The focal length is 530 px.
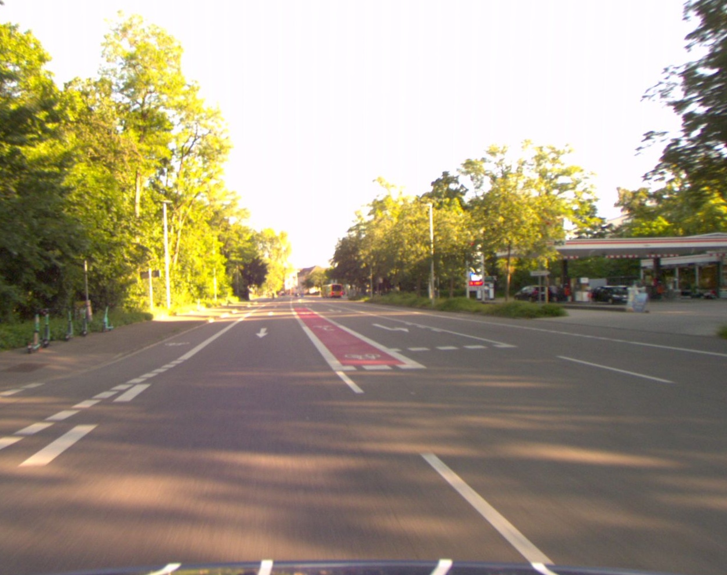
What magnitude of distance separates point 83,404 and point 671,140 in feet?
48.5

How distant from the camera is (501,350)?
13828 millimetres

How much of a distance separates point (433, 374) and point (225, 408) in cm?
435

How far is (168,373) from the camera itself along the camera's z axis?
10.8 meters

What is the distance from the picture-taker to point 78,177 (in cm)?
1880

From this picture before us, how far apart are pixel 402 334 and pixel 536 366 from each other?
7876 mm

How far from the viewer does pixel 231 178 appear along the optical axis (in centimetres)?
4611

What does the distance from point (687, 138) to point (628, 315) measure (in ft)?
55.1

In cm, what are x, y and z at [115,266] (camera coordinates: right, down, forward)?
(-1249, -108, 2444)

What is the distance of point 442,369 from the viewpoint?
10.8 meters

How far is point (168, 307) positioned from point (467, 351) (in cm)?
2797

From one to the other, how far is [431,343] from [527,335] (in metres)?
4.23

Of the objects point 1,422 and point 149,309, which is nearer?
point 1,422

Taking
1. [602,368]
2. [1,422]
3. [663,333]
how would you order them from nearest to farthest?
[1,422]
[602,368]
[663,333]

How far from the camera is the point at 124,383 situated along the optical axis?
376 inches

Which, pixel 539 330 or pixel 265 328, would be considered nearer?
pixel 539 330

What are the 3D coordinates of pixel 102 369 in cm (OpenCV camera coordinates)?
(-630, 197, 1165)

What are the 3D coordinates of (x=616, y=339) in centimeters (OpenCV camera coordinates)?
(715, 154, 1724)

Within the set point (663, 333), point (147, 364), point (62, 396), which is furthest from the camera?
point (663, 333)

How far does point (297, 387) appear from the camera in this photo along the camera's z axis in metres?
8.87

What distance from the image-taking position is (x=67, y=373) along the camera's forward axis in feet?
35.4

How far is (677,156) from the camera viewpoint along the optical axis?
45.5 ft

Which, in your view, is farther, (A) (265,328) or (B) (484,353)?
(A) (265,328)
